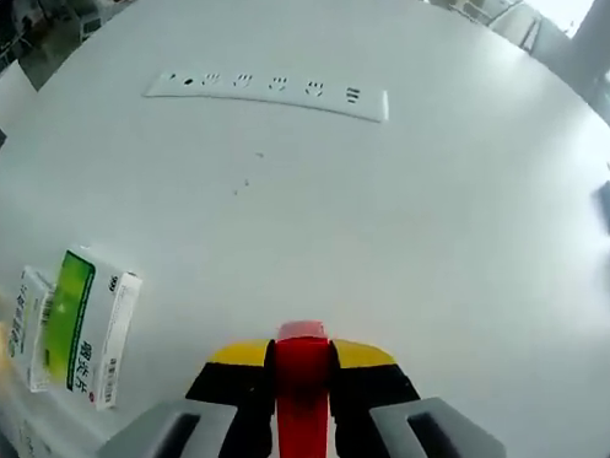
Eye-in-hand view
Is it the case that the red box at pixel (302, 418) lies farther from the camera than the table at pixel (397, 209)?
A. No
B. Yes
A.
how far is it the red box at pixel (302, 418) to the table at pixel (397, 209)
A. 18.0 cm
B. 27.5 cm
A.
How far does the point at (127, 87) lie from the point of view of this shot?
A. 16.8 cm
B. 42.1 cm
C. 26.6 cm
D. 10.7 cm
C.
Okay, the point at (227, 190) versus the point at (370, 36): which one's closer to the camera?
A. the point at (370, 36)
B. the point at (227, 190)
B.
